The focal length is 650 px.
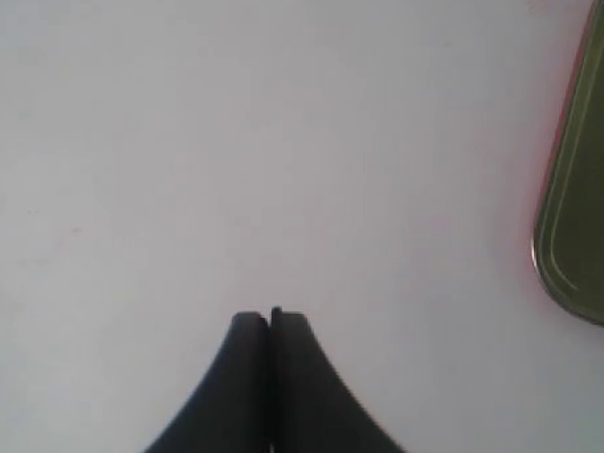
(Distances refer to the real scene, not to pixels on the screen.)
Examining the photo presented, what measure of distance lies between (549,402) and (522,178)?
79mm

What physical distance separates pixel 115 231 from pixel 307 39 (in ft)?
0.332

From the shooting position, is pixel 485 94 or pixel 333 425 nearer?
pixel 333 425

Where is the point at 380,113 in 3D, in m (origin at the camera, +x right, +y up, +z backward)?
(0.029, 0.042, -0.243)

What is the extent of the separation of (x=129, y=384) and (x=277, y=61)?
0.130m

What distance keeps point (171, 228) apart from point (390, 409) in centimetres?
10.1

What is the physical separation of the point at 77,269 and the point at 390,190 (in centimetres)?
11.8

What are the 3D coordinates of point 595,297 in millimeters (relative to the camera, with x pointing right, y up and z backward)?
(102, -24, -240)

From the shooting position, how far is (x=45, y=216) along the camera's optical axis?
234 mm

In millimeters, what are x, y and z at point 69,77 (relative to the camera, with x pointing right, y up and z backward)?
(-87, 56, -237)

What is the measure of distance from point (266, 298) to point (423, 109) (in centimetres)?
9.1

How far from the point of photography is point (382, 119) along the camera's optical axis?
0.243 metres

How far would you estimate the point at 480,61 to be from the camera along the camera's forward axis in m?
0.245

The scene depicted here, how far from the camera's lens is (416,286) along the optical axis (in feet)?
0.790

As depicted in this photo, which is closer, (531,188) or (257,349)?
(257,349)

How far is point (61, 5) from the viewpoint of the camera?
0.781ft

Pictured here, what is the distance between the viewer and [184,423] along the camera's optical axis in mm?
81

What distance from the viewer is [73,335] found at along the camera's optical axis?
23.4 centimetres

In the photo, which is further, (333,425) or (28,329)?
(28,329)

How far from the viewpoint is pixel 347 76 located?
0.243m

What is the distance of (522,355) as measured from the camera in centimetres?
24.2
